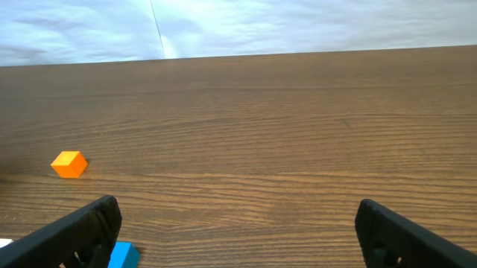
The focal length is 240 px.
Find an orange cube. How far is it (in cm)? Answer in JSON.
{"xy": [70, 164], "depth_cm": 32.1}
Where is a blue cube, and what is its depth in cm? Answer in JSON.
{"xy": [122, 255], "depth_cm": 21.7}
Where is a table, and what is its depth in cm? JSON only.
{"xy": [299, 134], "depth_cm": 36.9}
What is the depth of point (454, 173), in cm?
29.3
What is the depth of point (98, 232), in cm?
8.4
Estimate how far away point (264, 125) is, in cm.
39.2
